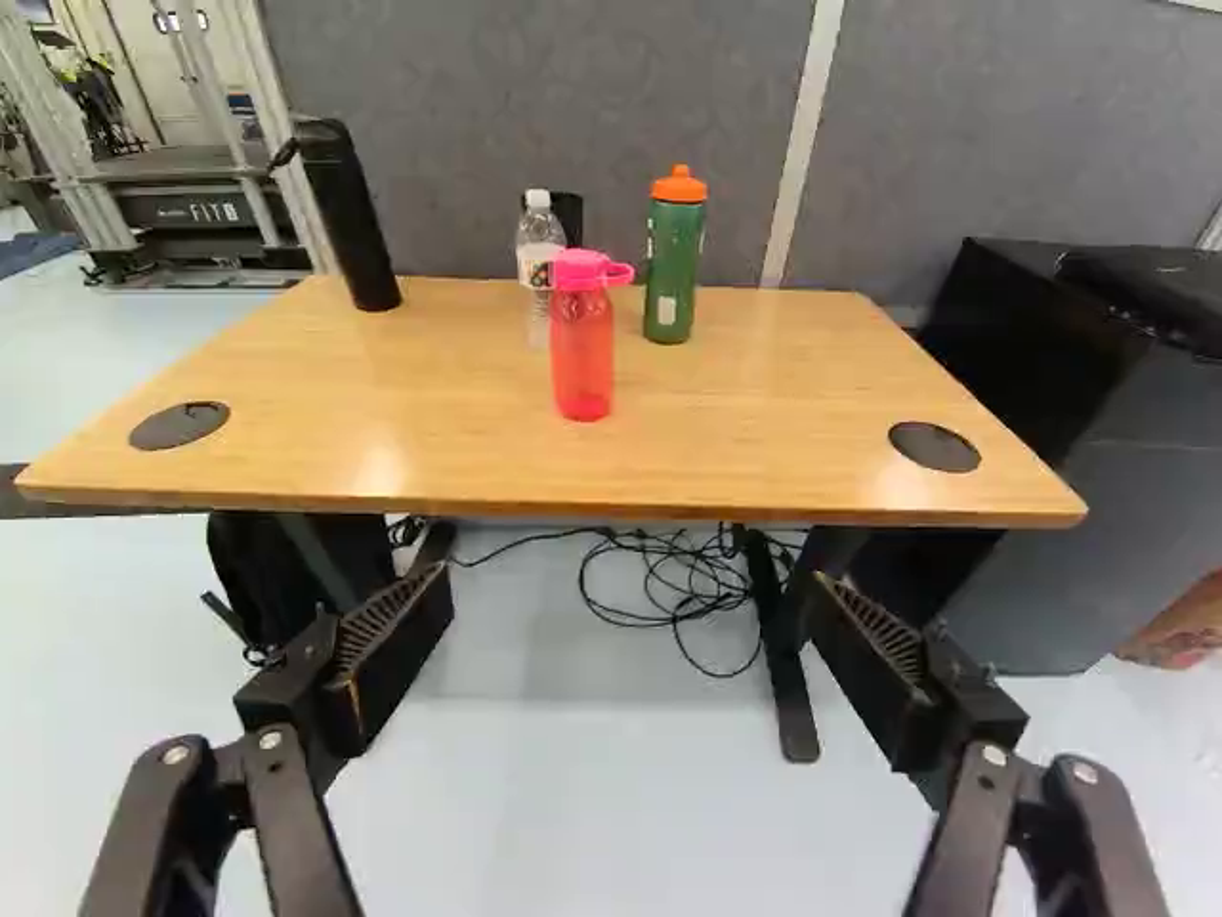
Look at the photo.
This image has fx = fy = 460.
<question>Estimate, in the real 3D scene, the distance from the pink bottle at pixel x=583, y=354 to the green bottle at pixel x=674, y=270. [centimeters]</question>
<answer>23.1 cm</answer>
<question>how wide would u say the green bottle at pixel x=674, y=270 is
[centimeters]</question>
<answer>6.9 cm</answer>
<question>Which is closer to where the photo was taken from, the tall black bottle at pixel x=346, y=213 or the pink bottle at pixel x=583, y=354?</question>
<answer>the pink bottle</answer>
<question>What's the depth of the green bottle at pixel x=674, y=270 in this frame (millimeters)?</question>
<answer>609 mm</answer>
